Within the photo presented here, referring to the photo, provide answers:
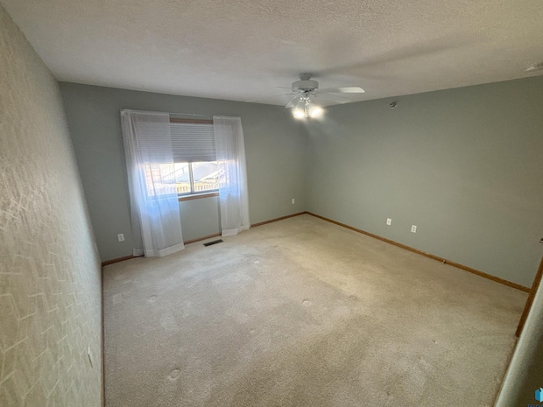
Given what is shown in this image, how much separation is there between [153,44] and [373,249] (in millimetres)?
3592

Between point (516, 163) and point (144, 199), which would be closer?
point (516, 163)

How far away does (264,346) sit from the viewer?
1848 mm

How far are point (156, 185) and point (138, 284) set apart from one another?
1.34 metres

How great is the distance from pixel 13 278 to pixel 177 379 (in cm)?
135

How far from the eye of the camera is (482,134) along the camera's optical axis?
8.40ft

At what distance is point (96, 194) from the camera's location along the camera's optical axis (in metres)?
2.91

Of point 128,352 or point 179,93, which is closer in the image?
point 128,352

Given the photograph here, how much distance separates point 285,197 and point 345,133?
174cm

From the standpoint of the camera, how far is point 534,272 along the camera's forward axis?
7.96 ft

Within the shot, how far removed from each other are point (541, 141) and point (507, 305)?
1.70m

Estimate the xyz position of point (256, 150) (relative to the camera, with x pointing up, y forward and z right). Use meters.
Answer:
(1.00, 4.18, -0.28)

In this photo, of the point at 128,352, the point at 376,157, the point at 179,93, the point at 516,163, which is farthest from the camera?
the point at 376,157

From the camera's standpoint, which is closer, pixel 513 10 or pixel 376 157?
pixel 513 10

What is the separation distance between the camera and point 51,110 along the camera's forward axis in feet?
5.90

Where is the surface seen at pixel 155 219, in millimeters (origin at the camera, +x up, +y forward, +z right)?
(-231, 3285, -1691)

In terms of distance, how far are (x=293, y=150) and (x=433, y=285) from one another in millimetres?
3283

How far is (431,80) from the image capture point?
2368mm

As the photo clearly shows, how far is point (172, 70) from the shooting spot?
211 centimetres

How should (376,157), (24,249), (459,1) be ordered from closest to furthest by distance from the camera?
1. (24,249)
2. (459,1)
3. (376,157)

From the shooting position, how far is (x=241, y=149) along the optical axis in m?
3.86

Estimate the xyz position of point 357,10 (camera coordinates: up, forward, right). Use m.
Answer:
(0.99, 1.14, 0.44)

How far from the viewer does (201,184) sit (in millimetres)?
3803
